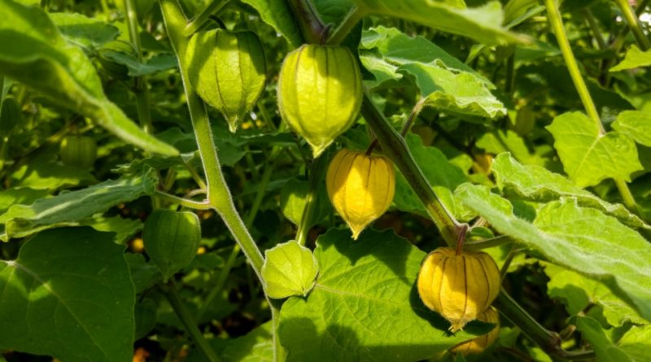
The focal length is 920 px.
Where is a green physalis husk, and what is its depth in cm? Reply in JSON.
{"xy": [227, 71], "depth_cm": 37.8}
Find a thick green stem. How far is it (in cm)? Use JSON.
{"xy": [410, 171], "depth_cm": 39.8}
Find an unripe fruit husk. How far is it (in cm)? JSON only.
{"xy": [320, 93], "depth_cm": 34.2}
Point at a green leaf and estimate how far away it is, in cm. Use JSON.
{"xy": [429, 72], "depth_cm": 44.8}
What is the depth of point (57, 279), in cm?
43.7
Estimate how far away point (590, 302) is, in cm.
51.2
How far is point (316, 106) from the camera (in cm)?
34.4
